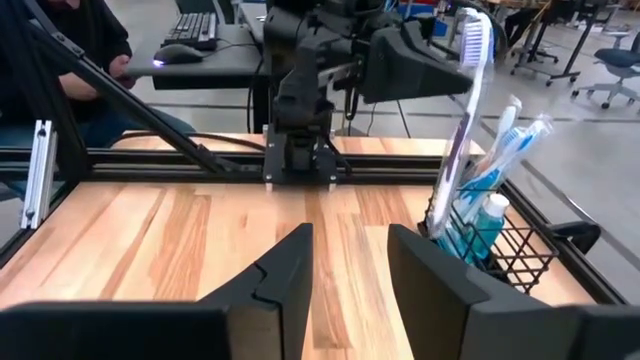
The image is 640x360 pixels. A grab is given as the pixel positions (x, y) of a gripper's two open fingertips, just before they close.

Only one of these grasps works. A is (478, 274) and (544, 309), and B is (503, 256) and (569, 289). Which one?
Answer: B

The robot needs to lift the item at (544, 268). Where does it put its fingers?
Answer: [[515, 255], [546, 289]]

